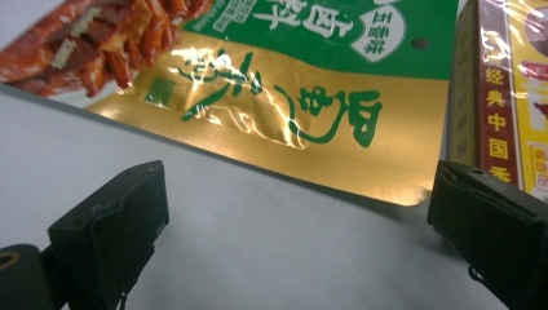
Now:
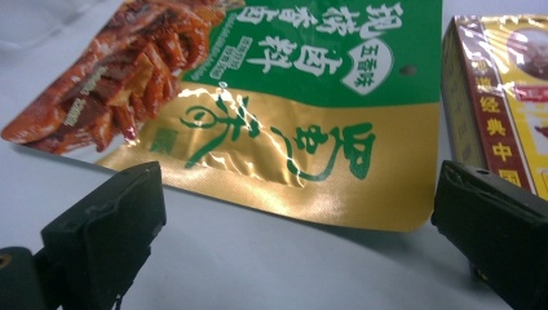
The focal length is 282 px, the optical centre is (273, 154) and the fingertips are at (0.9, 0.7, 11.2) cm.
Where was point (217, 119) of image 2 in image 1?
[218, 73]
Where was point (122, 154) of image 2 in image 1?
[115, 101]
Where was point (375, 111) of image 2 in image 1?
[383, 80]
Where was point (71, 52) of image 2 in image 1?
out of view
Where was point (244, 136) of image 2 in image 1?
[246, 92]
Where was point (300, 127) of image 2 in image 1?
[305, 88]
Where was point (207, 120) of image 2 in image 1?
[207, 73]
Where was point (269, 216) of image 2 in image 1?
[267, 175]
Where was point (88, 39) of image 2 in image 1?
out of view
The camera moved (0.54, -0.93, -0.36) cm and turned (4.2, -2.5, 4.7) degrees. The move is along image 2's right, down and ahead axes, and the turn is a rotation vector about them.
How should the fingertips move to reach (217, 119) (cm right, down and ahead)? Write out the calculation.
Same point in image 1: (218, 73)
Lens distortion: small
With the camera's turn undone = (218, 73) rotated by (-4.2, 2.5, -4.7) degrees = (226, 100)
Shift in y = 100 - 119 = -19 px
Pixels from centre = 100 - 154 = -54 px
Depth = (focal length × move down - pixels from centre × move ahead) / shift = (282 × (-0.93) - (-54) × (-0.36)) / (-19) = (-262.26 - 19.44) / (-19) = -281.7 / (-19) = 14.8 cm
Right of the camera = (x - centre x) × depth / focal length = (217 - 273) × 14.8 / 282 = -2.9 cm
Down from the camera = (y - centre y) × depth / focal length = (119 - 154) × 14.8 / 282 = -1.8 cm
From the fingertips = (right, down, depth) - fingertips = (-2.9, -1.8, 14.8) - (0.9, 0.7, 11.2) = (-3.8, -2.5, 3.6) cm
Between the fingers? no
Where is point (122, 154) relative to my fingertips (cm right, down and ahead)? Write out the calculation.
Same point in image 1: (115, 101)
Lens distortion: small
With the camera's turn undone = (115, 101) rotated by (-4.2, 2.5, -4.7) degrees = (129, 135)
Shift in y = 135 - 154 = -19 px
Pixels from centre = 135 - 154 = -19 px
Depth = (focal length × move down - pixels from centre × move ahead) / shift = (282 × (-0.93) - (-19) × (-0.36)) / (-19) = (-262.26 - 6.84) / (-19) = -269.1 / (-19) = 14.2 cm
Right of the camera = (x - centre x) × depth / focal length = (122 - 273) × 14.2 / 282 = -7.6 cm
Down from the camera = (y - centre y) × depth / focal length = (154 - 154) × 14.2 / 282 = 0.0 cm
From the fingertips = (right, down, depth) - fingertips = (-7.6, 0.0, 14.2) - (0.9, 0.7, 11.2) = (-8.5, -0.7, 3.0) cm
Between the fingers? no
